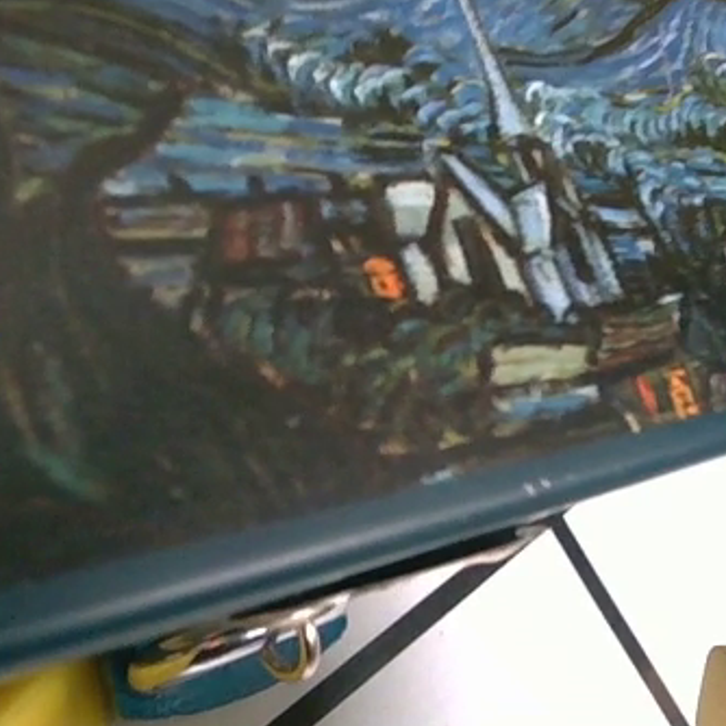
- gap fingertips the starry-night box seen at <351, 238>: 0.06 m
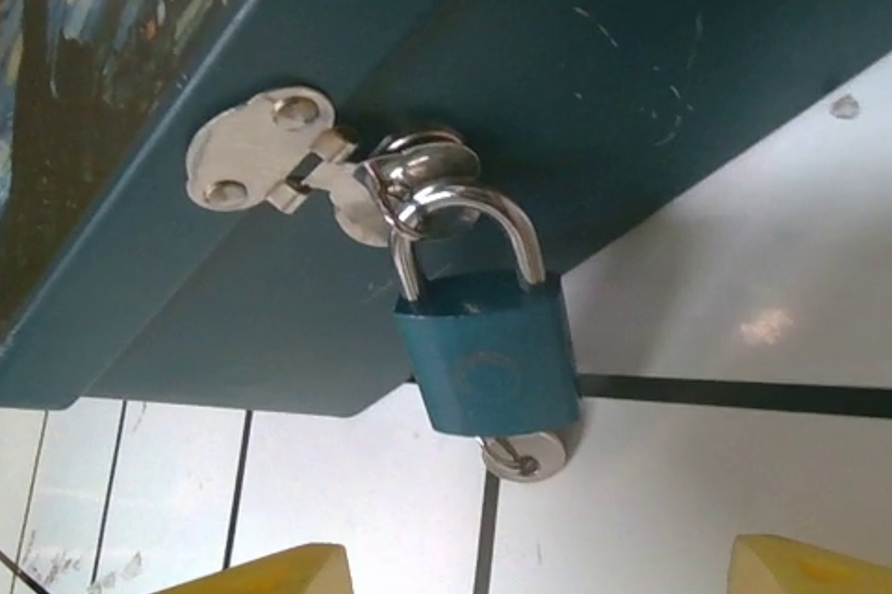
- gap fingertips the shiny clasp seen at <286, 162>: 0.06 m
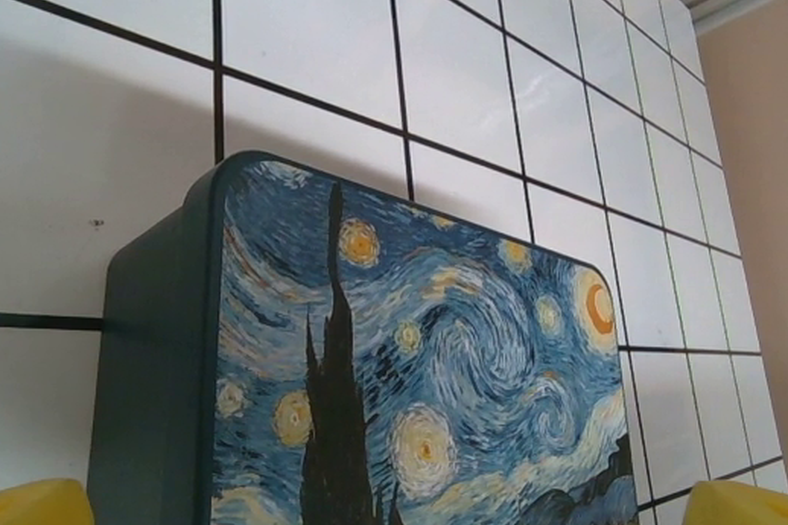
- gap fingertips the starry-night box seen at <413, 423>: 0.06 m
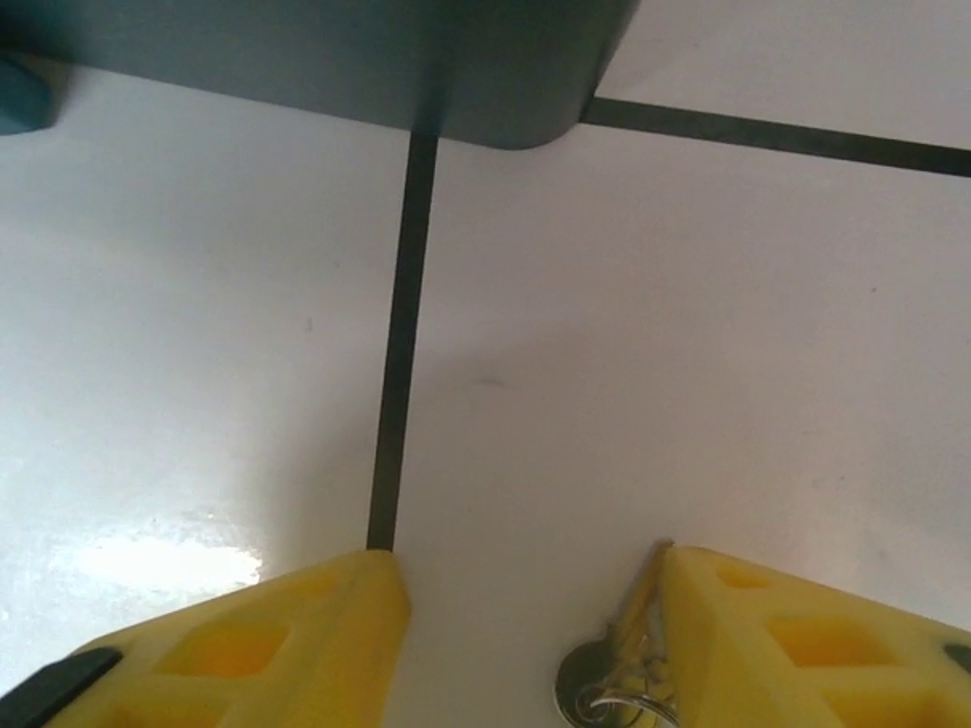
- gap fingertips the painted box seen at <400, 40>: 0.07 m
